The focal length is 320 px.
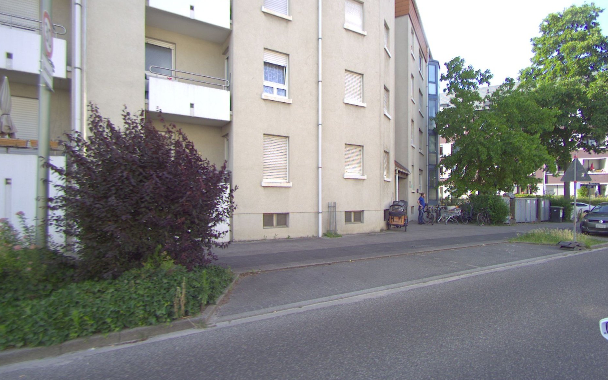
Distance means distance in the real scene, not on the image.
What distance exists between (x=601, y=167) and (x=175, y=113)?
156 ft

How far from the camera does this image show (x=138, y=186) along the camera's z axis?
4248 mm

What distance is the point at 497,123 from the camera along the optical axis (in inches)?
811

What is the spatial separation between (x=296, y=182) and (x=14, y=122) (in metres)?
7.88

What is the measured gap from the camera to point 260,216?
418 inches

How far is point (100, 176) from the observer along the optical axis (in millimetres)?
4200

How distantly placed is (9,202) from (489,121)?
22350mm

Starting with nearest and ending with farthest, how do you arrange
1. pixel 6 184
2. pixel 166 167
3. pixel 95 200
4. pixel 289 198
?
pixel 95 200
pixel 166 167
pixel 6 184
pixel 289 198

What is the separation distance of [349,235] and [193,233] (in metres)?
7.22

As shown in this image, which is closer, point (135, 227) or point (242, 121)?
point (135, 227)

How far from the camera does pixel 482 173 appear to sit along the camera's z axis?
70.8 ft

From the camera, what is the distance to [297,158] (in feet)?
36.8

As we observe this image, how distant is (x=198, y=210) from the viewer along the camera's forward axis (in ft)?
16.1

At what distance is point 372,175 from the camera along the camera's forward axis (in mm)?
13092

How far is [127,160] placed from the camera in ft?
14.9

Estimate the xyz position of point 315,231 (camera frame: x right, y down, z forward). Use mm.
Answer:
(417, 1451, 11568)

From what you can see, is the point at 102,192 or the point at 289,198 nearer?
the point at 102,192

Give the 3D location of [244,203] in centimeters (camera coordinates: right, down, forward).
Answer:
(-190, 41, 1018)

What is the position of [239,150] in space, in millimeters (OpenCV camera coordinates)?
(-2039, -1198, 10106)

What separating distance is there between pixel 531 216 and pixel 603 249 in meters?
13.4

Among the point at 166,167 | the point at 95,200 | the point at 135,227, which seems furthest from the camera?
the point at 166,167

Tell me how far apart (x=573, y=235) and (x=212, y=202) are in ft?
43.6

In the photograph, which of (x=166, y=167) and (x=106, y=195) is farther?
(x=166, y=167)
